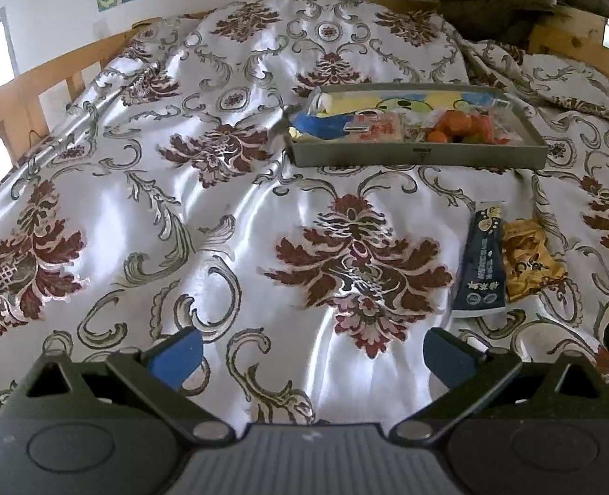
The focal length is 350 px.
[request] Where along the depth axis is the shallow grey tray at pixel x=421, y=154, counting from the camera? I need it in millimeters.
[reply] 405 millimeters.
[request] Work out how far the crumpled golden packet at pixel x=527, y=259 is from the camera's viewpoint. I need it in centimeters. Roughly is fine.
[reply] 27 centimeters.
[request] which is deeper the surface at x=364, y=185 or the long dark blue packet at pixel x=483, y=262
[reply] The surface at x=364, y=185.
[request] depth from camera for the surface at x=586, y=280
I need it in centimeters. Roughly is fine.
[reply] 24 centimeters.
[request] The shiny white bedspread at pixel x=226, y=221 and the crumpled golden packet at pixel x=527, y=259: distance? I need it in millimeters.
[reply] 274 millimeters.
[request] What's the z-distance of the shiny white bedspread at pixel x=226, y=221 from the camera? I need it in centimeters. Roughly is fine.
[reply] 29 centimeters.
